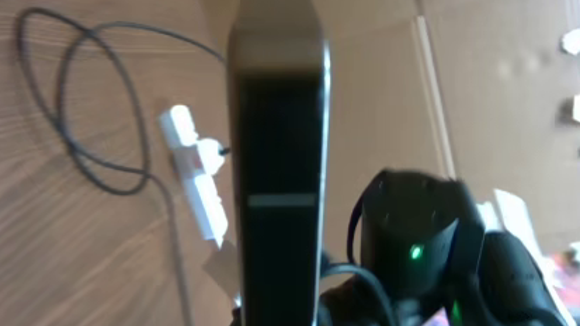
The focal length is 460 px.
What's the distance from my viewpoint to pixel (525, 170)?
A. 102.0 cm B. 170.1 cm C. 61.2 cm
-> A
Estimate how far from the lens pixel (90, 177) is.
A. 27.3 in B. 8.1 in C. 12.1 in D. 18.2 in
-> D
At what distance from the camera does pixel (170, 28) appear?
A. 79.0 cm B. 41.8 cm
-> A
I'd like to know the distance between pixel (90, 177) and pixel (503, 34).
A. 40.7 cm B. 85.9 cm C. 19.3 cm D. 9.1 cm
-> B
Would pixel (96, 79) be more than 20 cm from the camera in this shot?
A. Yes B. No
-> A
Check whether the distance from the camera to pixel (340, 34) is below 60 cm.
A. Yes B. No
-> B
